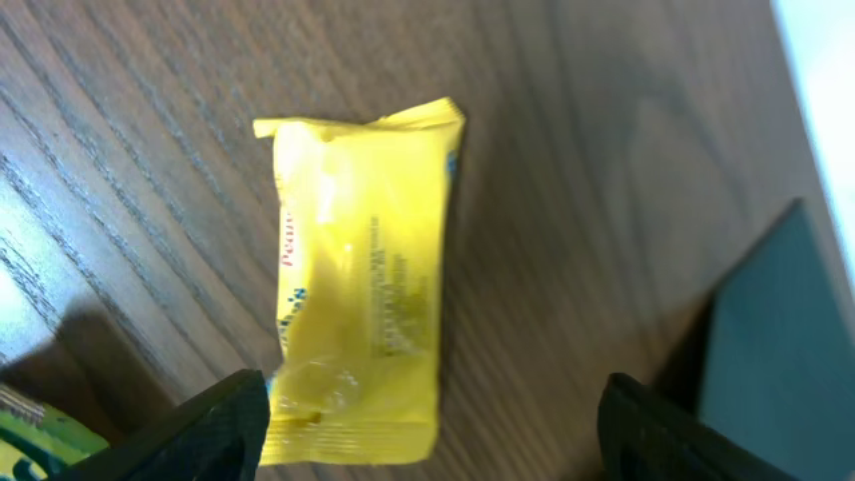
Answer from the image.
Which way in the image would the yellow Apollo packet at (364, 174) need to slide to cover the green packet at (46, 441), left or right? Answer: left
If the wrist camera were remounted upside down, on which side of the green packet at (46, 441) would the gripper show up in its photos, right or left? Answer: left
